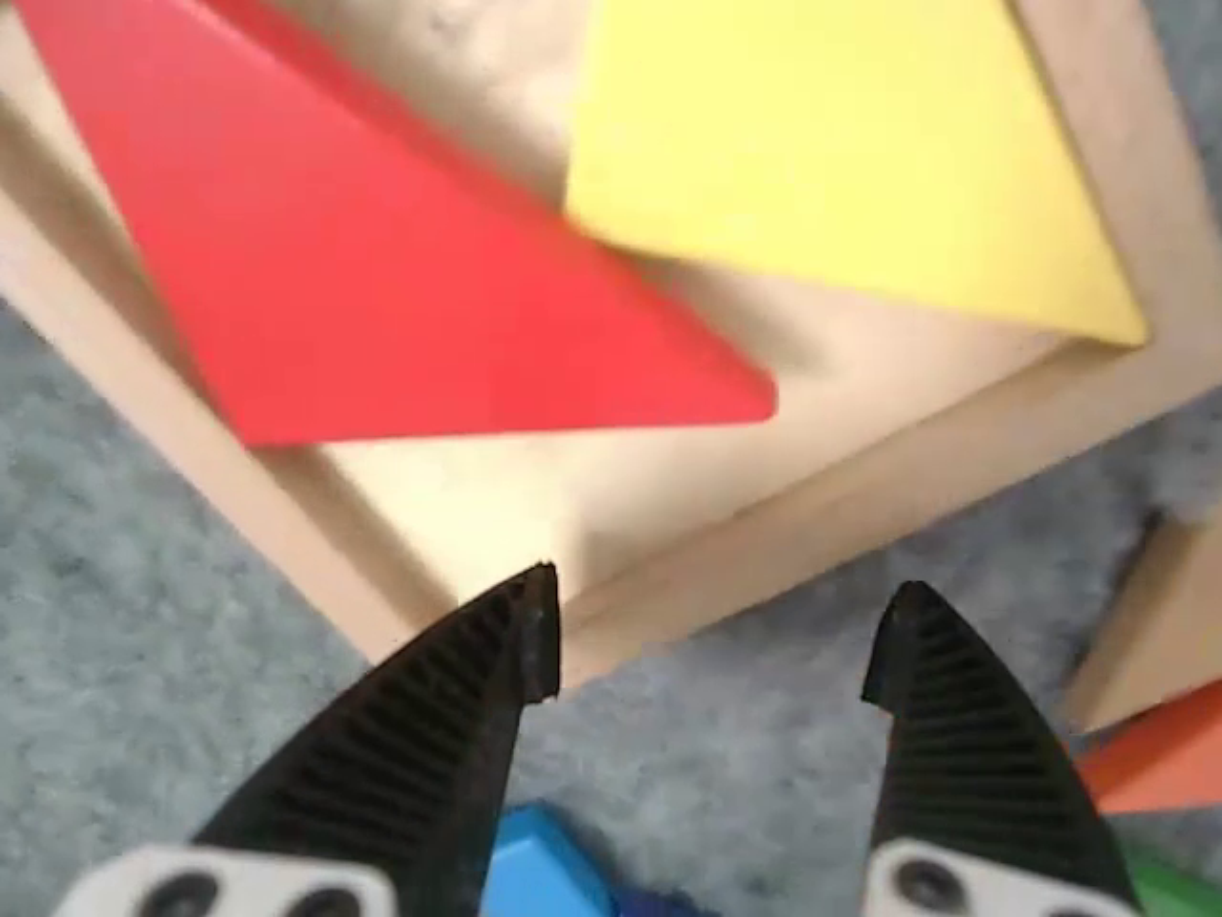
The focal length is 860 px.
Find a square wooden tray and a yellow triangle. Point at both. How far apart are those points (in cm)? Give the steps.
Square wooden tray: pixel (919, 470), depth ~ 11.3 cm
Yellow triangle: pixel (841, 153), depth ~ 9.5 cm
Difference in the image plane ~ 3.8 cm
Depth difference = 11.3 - 9.5 = 1.8 cm
Straight-line distance = sqrt(difference in the image plane**2 + depth difference**2) = sqrt(3.8**2 + 1.8**2) = 4.2 cm
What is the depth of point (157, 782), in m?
0.161
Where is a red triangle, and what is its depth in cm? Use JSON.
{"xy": [380, 287], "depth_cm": 9.9}
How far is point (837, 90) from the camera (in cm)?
9.3
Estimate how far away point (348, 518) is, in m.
0.127
